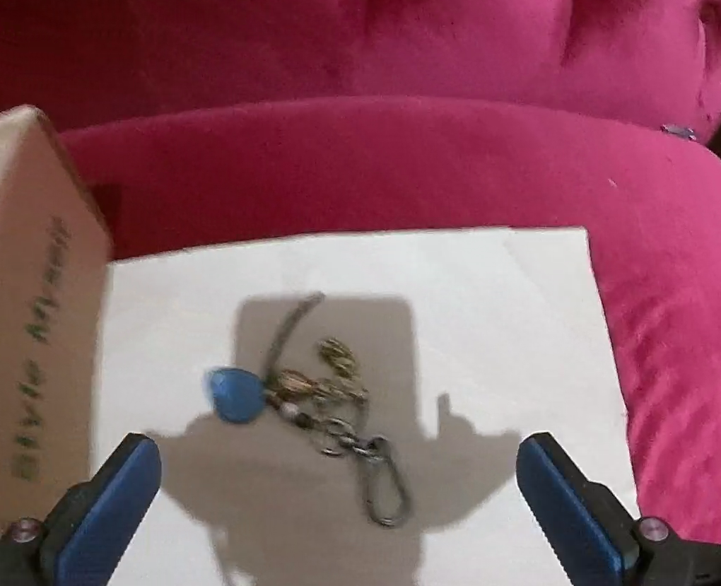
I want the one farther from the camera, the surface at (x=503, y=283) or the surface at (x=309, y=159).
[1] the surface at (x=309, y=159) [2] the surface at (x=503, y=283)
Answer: [1]
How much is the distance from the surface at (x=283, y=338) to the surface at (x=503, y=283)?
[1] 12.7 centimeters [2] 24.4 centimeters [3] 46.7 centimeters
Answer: [1]
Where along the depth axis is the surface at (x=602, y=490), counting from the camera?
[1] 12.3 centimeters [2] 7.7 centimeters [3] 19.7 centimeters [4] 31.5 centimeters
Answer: [2]
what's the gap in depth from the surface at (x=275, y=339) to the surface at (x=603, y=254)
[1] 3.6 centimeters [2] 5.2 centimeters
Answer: [1]
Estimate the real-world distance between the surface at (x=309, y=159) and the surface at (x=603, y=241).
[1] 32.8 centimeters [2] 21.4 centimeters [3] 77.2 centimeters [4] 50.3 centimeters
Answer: [2]
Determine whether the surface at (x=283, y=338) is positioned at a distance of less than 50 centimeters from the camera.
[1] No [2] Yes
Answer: [2]
